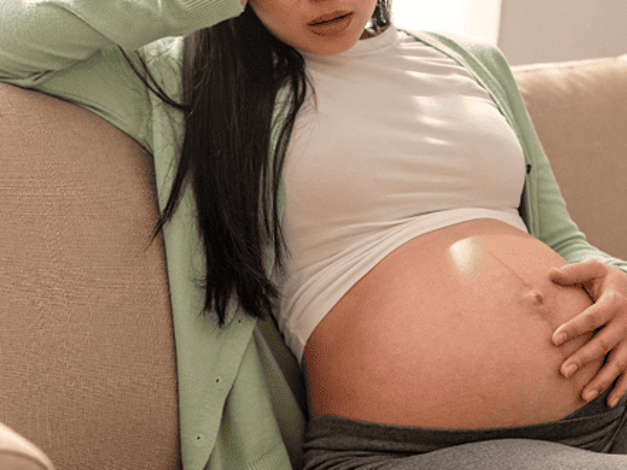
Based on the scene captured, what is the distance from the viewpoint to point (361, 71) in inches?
54.2

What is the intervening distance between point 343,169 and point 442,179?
0.12 metres

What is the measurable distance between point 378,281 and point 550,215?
0.31 m

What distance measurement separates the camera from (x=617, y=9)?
2.77 m

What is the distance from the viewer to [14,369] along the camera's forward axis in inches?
44.3

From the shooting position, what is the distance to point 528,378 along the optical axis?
1.17 m

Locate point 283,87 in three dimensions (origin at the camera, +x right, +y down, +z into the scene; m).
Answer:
(-0.03, -0.16, 1.31)

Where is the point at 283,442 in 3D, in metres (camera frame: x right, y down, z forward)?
(-0.03, 0.22, 1.30)

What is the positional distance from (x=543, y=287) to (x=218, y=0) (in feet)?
1.44

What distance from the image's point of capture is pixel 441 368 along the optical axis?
1.17 metres

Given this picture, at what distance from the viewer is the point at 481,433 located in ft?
3.80

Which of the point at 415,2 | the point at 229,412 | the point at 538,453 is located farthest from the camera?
the point at 415,2

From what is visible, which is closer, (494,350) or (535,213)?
(494,350)

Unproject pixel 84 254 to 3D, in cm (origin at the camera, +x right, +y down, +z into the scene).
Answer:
(-23, 2, 119)

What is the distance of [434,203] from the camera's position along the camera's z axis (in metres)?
1.32

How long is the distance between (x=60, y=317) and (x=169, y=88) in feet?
0.94

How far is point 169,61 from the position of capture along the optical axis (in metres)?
1.32

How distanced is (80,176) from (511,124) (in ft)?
1.84

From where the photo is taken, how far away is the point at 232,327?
126 centimetres

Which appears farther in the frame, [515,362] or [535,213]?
[535,213]

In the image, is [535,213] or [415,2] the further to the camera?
[415,2]

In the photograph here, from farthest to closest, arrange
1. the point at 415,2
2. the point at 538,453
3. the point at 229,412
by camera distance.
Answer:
the point at 415,2 > the point at 229,412 > the point at 538,453

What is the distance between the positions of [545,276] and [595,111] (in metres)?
0.56
